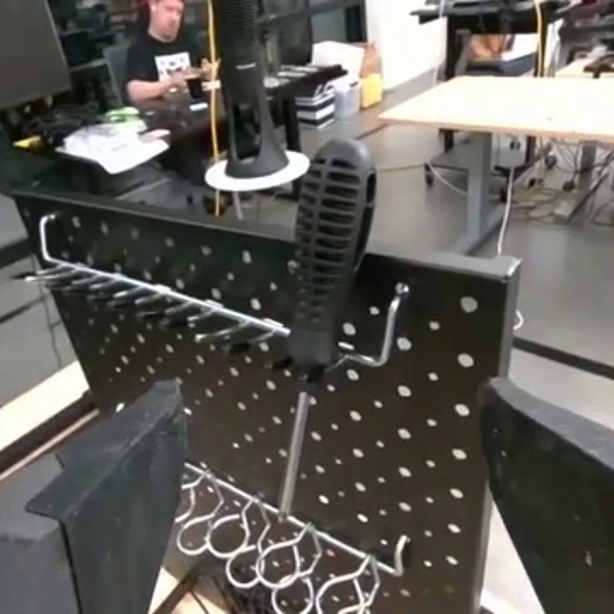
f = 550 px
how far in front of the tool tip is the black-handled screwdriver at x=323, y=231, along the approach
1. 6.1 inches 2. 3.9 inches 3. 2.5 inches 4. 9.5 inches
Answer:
2. 3.9 inches
